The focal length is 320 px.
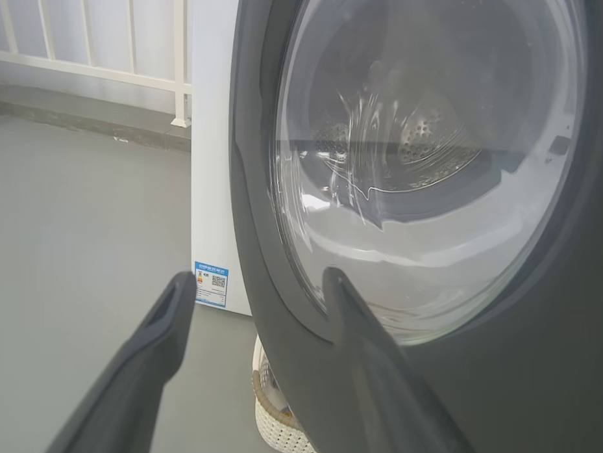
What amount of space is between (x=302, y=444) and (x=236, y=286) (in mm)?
272

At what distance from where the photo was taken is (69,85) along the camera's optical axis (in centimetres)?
127.4

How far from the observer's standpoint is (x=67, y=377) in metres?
0.474

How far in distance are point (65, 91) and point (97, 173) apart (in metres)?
0.642

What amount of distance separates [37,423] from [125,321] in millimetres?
202

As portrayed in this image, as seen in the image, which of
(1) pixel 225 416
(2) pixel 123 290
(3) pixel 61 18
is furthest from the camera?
(3) pixel 61 18

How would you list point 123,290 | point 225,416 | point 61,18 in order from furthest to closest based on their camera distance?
point 61,18 → point 123,290 → point 225,416

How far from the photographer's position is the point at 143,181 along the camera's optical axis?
1.014 metres

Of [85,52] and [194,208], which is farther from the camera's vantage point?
[85,52]

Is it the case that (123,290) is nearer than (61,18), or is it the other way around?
(123,290)

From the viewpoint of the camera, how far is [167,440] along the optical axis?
44.4 centimetres

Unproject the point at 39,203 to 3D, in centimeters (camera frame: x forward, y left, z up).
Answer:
(80.4, 72.9, 6.2)

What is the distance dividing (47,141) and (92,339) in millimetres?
978

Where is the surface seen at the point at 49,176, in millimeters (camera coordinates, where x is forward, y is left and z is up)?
(923, 801, 158)

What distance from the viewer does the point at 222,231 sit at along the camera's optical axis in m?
0.524

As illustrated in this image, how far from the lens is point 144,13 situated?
1039mm

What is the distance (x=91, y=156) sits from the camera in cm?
107.9

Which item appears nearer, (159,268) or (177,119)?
(159,268)

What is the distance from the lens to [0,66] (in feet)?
4.077

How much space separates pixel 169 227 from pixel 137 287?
224 mm

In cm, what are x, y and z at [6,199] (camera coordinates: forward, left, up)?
(78.4, 81.4, 7.3)

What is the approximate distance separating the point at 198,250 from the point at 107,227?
0.405 m

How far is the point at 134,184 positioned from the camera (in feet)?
3.245
